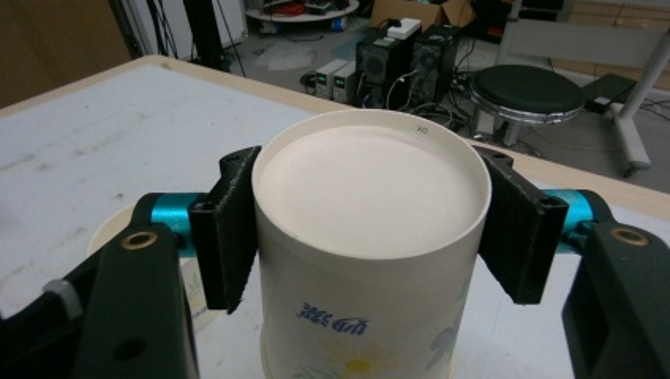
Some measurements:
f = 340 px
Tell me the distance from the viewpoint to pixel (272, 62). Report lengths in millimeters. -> Around 2286 millimeters.
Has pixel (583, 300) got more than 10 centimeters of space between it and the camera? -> No.
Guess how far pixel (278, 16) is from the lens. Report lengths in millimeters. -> Around 2601 millimeters.
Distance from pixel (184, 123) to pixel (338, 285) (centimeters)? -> Around 45.5 centimeters.
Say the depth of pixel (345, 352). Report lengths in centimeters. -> Around 8.7 centimeters.
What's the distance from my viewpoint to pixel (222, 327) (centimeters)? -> Around 24.8 centimeters.
